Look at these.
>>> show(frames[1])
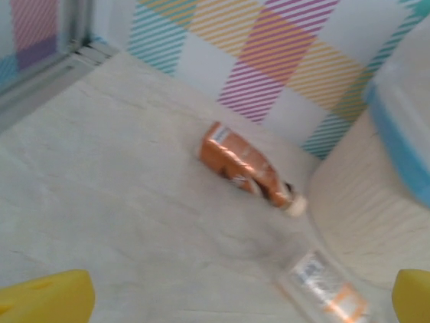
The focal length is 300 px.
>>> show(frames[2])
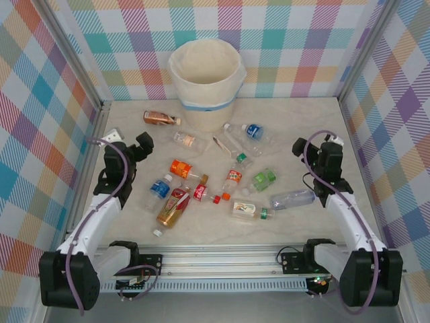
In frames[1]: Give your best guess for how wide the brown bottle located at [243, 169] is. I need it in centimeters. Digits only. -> 5.0
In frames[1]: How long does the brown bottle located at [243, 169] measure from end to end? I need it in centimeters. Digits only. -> 16.3
